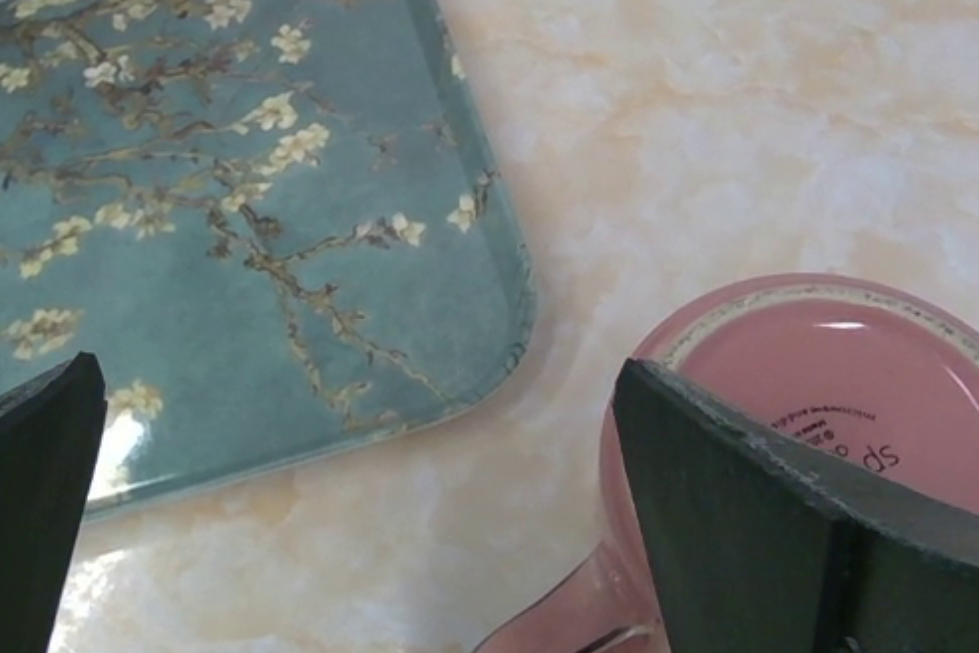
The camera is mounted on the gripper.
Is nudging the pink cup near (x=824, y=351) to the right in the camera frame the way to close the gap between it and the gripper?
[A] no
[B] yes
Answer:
[A]
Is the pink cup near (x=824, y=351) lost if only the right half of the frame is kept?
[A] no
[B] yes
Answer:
[A]
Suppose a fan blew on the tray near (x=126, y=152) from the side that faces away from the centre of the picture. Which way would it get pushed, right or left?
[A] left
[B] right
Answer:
[B]
